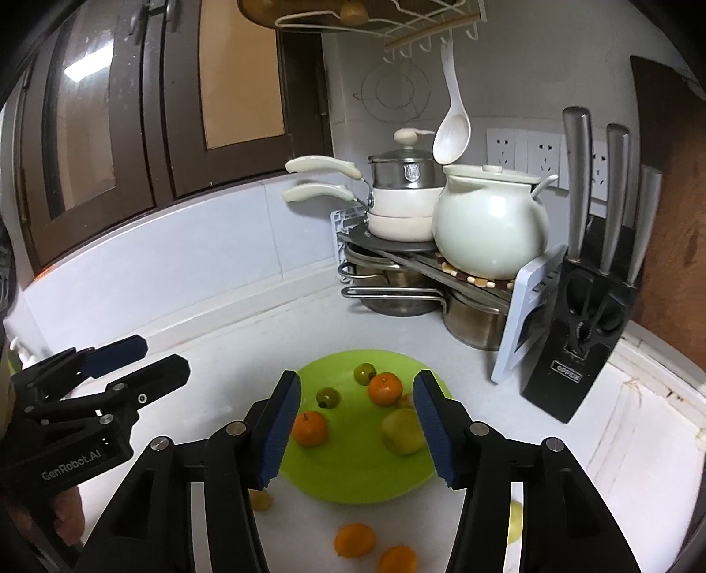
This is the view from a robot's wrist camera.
[request] The spot at pixel (357, 468) — depth?
a: 50.9cm
b: 105.5cm
c: 11.8cm
d: 24.5cm
[reply] d
[request] checking depth order, the spot at pixel (453, 120) or the spot at pixel (542, 257) nearer the camera?
a: the spot at pixel (453, 120)
b: the spot at pixel (542, 257)
[reply] b
[request] Which is closest to the camera between the spot at pixel (565, 346) and the spot at pixel (524, 340)?
a: the spot at pixel (565, 346)
b: the spot at pixel (524, 340)
[reply] a
[request] So how far away from us is the spot at pixel (438, 368) in this picture?
a: 36.8cm
b: 3.9cm
c: 8.2cm
d: 17.4cm
[reply] a
[request] I'd like to know the distance between the spot at pixel (438, 368) and the spot at pixel (290, 84).
a: 214.5cm
b: 115.6cm
c: 398.0cm
d: 62.3cm
[reply] d
[request] Give me the range from the camera to the spot at pixel (290, 84).
a: 43.2cm
b: 87.0cm
c: 21.4cm
[reply] a
